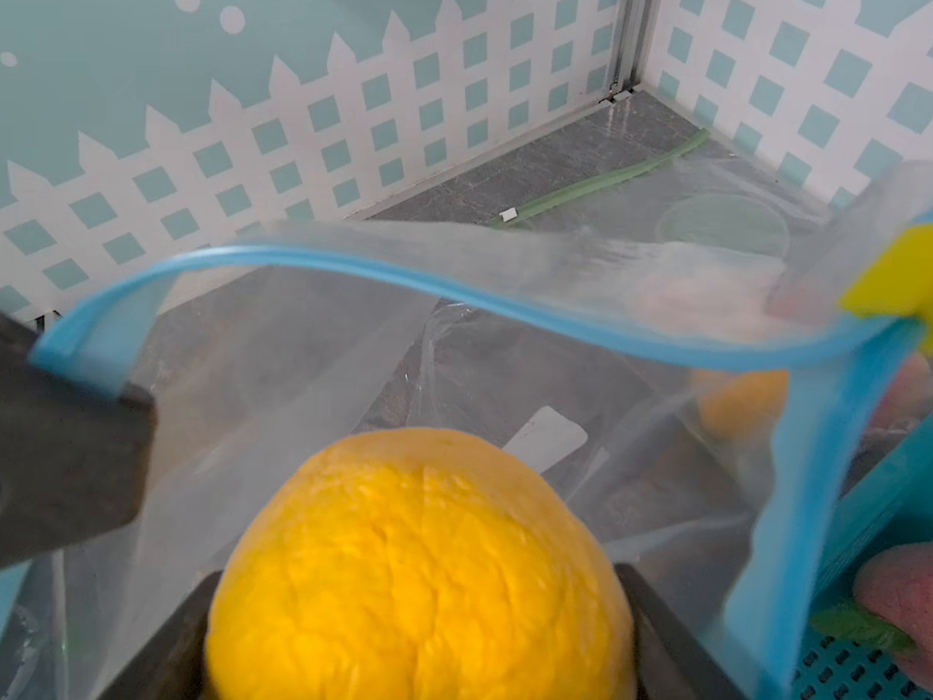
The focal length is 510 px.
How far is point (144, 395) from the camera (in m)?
0.075
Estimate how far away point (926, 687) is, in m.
0.272
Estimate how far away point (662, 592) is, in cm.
32.9
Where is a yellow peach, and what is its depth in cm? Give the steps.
Location: (419, 594)
Edge pixels: (209, 612), (631, 612)
Size in the image = 631 - 209 = 422 px
Physical size ~ 6.7 cm
Distance = focal length * physical size / size in the image = 510 * 6.7 / 422 = 8.1 cm
